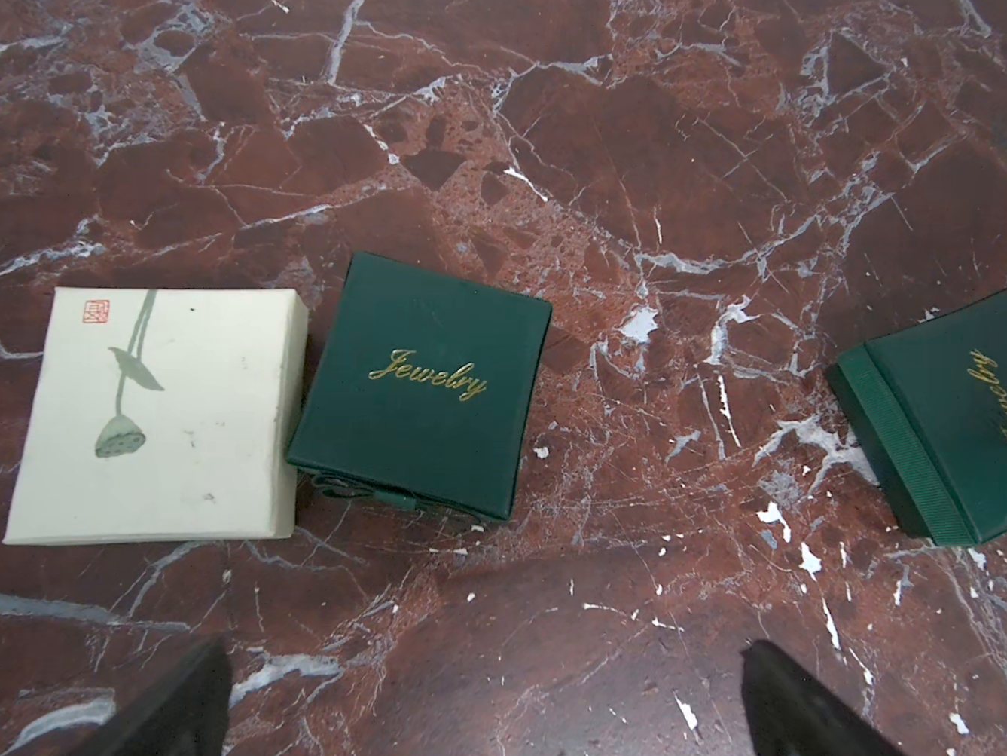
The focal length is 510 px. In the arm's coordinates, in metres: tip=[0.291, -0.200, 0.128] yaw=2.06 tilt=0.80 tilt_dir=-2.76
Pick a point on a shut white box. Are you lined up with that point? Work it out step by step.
Shut white box: pixel (161, 417)
Spot straight below the gripper: (458, 615)
Error right in the image ≈ -0.109 m
Error up in the image ≈ 0.065 m
Image right, in the arm's axes = (cos(yaw), sin(yaw)) = (cos(2.06), sin(2.06)) = (-0.470, 0.883)
Image up, in the arm's axes = (-sin(yaw), cos(yaw)) = (-0.883, -0.470)
Move = error right * image right + error up * image up = -0.109 * (-0.470, 0.883) + 0.065 * (-0.883, -0.470) = (-0.006, -0.127) m
Goal = tip + move = (0.291, -0.200) + (-0.006, -0.127) = (0.285, -0.327) m
Length of the move = sqrt((-0.006)^2 + (-0.127)^2) = 0.127 m
Lined up (within 0.02 m)? 0.127 >= 0.02, so no
